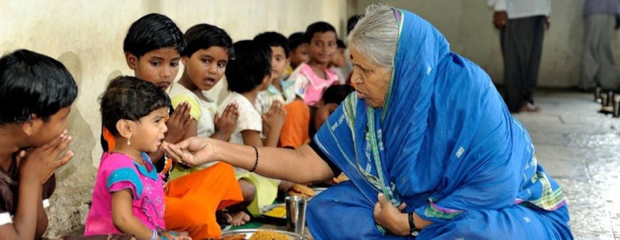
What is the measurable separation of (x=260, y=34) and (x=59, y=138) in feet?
10.5

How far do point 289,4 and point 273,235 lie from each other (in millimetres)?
4781

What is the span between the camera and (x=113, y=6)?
163 inches

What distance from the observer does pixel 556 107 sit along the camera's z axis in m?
9.93

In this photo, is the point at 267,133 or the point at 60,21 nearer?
the point at 60,21

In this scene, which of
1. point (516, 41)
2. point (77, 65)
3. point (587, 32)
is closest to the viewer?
point (77, 65)

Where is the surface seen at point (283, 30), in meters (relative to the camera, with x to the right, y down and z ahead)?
(-0.26, -0.88, 7.52)

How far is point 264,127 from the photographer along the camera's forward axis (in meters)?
4.71

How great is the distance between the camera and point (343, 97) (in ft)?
17.8

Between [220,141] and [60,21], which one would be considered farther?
[60,21]

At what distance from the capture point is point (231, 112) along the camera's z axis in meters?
3.79

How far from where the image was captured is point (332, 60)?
23.4ft

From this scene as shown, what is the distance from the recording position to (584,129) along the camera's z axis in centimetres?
805

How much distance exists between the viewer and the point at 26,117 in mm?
2334

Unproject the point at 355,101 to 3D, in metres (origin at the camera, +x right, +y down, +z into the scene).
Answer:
(0.19, -0.08, 3.15)

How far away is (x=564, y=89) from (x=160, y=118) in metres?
10.3

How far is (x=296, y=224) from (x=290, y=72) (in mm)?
2695

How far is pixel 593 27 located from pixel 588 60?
0.52 m

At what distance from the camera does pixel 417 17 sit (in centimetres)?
284

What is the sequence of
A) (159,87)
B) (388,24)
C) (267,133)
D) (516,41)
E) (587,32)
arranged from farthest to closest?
(587,32)
(516,41)
(267,133)
(159,87)
(388,24)

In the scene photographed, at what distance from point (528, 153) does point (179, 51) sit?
5.51ft

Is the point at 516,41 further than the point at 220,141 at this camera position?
Yes

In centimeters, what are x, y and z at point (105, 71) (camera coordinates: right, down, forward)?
(-111, -26, 414)
